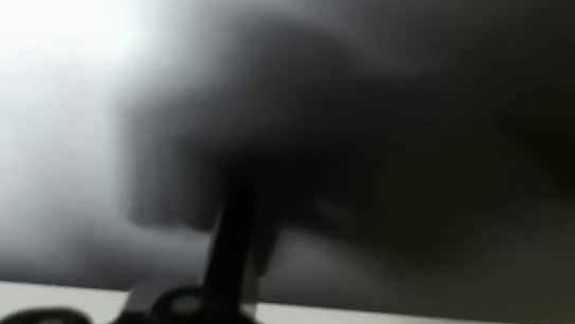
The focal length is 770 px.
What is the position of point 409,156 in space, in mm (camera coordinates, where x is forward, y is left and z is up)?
(173, -28, 1)

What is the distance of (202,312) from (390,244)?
3.19 inches

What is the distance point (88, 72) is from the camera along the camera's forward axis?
0.168 m

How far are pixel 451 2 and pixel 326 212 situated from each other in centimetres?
5.7

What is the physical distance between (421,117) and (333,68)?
2.2cm

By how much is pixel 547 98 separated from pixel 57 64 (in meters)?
0.105

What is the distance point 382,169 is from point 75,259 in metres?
0.080

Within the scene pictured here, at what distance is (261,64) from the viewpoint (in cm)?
16.4

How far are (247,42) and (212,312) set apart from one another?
0.220 feet

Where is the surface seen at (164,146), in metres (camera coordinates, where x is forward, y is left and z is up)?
(0.176, 0.028, 0.004)

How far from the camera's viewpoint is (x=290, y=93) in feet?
0.548

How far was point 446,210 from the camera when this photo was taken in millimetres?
180

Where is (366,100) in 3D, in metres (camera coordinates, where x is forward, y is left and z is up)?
(0.167, -0.017, 0.013)

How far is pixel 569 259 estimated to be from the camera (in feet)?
0.610

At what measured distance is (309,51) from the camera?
0.162 m

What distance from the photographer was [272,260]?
0.623 feet

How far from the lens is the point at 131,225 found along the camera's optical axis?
0.188 metres

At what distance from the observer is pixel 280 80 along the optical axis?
0.543ft
